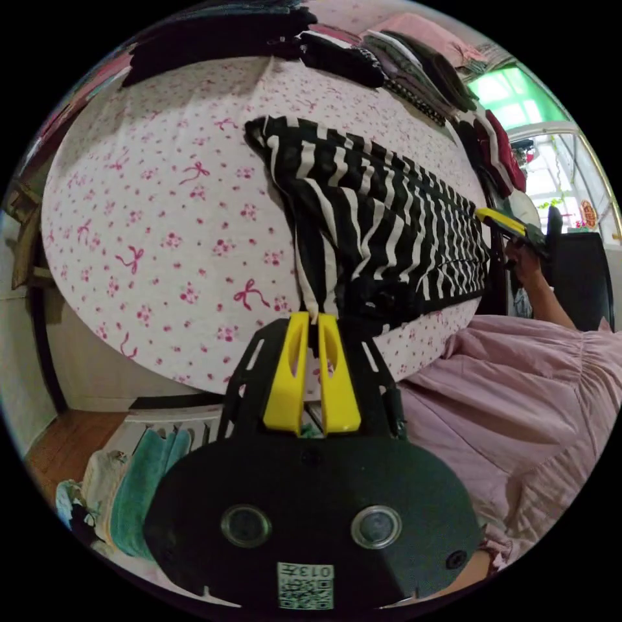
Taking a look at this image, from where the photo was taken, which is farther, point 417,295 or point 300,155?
point 417,295

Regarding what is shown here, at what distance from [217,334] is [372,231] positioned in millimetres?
229

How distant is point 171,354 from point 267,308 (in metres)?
0.121

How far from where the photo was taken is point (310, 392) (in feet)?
0.757

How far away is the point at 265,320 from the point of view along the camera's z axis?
197mm

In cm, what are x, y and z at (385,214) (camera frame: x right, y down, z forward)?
(10.0, -14.2, 21.9)

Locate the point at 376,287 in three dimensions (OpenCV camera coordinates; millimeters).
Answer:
(82, -39, 230)

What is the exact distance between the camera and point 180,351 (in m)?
0.163

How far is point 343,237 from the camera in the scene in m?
0.197

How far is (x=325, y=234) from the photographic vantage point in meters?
0.196

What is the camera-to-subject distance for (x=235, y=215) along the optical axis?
0.174 metres

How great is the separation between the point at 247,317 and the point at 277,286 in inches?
1.88

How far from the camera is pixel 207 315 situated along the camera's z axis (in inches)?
6.79

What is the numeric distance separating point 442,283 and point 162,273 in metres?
0.435

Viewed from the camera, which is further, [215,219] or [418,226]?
[418,226]

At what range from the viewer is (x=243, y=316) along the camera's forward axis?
0.617 ft

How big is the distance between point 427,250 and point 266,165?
29.2 centimetres

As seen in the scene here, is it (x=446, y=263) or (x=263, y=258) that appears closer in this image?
(x=263, y=258)

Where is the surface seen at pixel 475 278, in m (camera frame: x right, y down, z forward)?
(0.456, -0.108, 0.388)

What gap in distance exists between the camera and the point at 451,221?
0.321m

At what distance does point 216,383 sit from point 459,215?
0.621 meters
